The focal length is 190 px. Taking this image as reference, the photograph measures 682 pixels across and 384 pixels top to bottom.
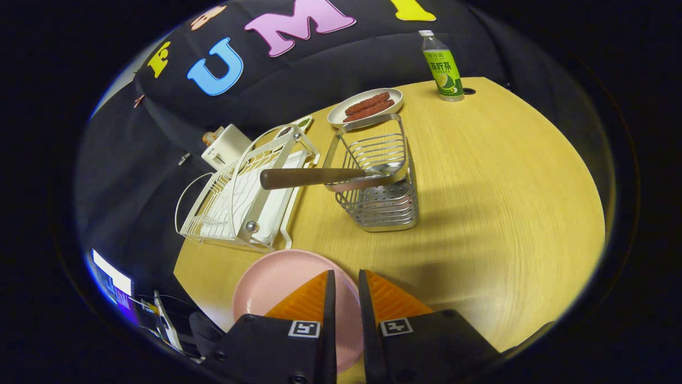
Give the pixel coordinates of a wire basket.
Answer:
[382,205]

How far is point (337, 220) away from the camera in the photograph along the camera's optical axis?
252 millimetres

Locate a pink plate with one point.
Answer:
(279, 285)

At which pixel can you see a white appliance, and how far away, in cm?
[224, 145], 51.4 cm

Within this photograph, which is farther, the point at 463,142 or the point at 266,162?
the point at 266,162

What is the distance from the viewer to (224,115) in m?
0.695

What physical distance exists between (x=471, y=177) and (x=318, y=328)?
0.776 ft

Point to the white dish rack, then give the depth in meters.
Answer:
[245,197], 0.427 meters

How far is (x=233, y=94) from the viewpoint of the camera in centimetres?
59.8

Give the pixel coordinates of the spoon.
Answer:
(319, 177)

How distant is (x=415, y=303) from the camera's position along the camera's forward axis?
3.31 inches

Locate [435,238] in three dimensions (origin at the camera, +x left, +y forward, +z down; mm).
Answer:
(-98, 170, 55)

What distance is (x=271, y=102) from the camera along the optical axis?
0.642 m

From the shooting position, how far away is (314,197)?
308 mm

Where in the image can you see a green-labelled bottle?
[443,69]

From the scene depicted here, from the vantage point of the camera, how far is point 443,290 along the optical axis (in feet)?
0.422

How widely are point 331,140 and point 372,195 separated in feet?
0.801

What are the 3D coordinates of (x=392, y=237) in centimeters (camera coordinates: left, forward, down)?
(-5.7, 19.6, 5.8)

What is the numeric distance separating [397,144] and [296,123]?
1.428ft

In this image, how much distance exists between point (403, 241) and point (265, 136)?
2.520 feet

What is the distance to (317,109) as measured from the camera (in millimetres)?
666

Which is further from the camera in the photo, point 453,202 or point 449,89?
point 449,89

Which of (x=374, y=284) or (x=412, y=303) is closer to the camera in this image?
(x=412, y=303)
